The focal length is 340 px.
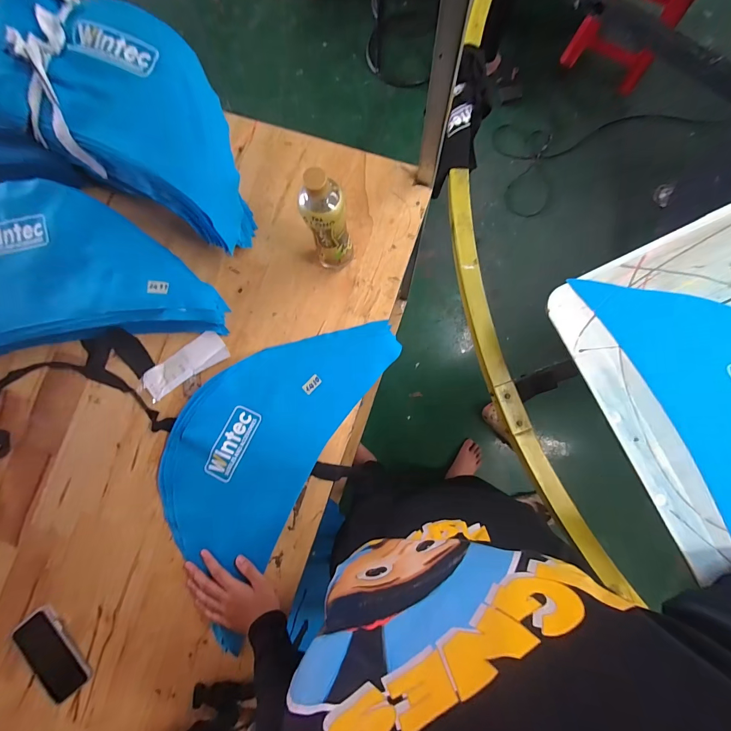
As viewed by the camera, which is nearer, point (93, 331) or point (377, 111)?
point (93, 331)

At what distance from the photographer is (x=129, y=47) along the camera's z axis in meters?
0.51

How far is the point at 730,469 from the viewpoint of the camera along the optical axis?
0.55m

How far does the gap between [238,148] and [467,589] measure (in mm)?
774

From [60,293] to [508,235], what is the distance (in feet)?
4.88

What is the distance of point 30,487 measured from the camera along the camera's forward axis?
0.60 metres

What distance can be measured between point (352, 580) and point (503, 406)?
0.49m

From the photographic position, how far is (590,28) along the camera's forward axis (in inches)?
55.48

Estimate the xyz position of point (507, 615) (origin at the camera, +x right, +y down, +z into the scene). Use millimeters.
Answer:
(86, 152, 206)

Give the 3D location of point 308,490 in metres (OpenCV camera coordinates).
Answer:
(-0.098, 0.214, 0.584)

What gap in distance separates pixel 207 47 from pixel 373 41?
0.81m

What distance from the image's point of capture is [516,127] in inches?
57.45

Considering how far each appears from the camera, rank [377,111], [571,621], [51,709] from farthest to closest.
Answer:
[377,111] → [51,709] → [571,621]

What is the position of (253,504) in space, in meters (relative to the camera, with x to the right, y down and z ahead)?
(-0.190, 0.237, 0.578)

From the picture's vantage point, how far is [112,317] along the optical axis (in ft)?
1.80

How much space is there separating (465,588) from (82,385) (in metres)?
0.71

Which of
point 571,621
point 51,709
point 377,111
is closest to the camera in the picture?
point 571,621

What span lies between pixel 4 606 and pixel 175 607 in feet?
0.97

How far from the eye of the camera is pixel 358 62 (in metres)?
1.57

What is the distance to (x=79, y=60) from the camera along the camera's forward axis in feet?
1.65

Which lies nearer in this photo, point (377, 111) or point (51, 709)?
point (51, 709)

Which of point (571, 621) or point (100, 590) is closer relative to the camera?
point (571, 621)

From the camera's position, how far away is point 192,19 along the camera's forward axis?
162.4cm
